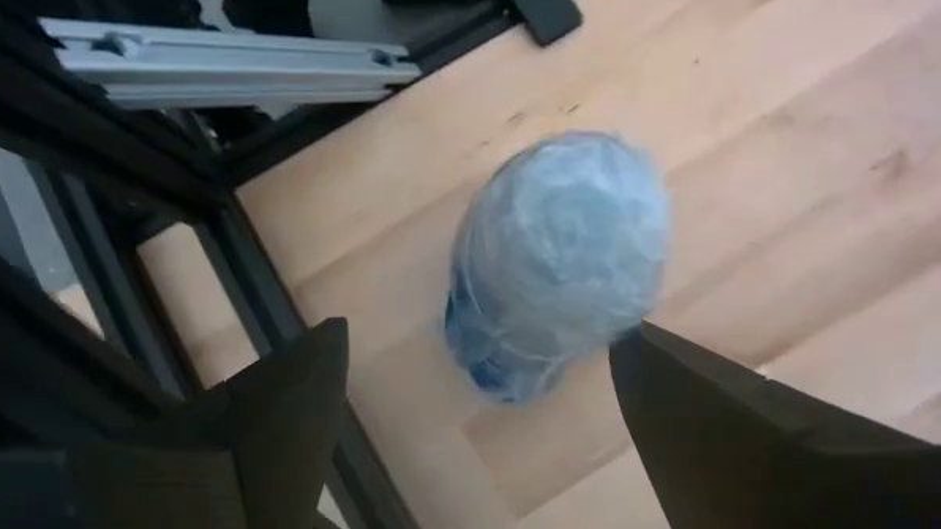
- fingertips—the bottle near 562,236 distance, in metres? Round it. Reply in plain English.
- The distance separating the bottle near 562,236 from the fingertips is 0.03 m.
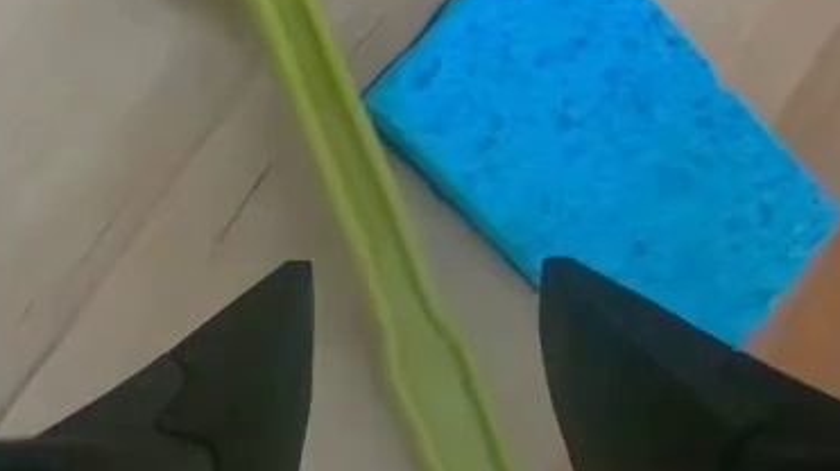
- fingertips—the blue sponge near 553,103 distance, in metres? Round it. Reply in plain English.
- The distance separating the blue sponge near 553,103 from the fingertips is 0.06 m.
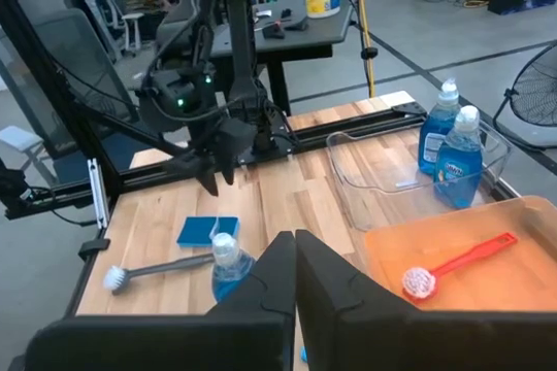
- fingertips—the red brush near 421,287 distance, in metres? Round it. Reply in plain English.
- The distance separating the red brush near 421,287 from the fingertips is 0.39 m.
